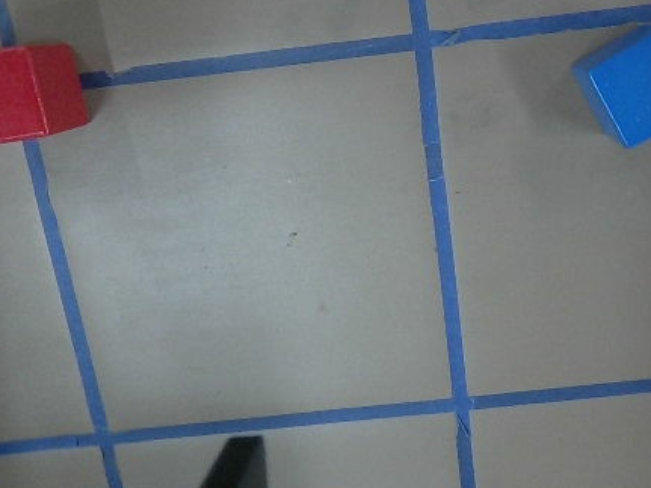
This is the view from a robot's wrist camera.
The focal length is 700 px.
- From fingertips to the red block near column 18, row 92, what's the distance?
Options: 33.1 cm | 5.9 cm | 10.5 cm | 18.7 cm
- 33.1 cm
- What's the left-right and up-down distance between where the gripper is pointing and the blue block near column 639, row 82?
Options: 10.1 cm left, 9.3 cm down | 10.1 cm right, 9.3 cm up | 10.1 cm right, 9.3 cm down | 10.1 cm left, 9.3 cm up
- 10.1 cm right, 9.3 cm up
- What forward distance along the gripper's pointing direction separates the fingertips from the blue block near column 639, row 82?
Options: 37.4 cm | 22.0 cm
- 22.0 cm
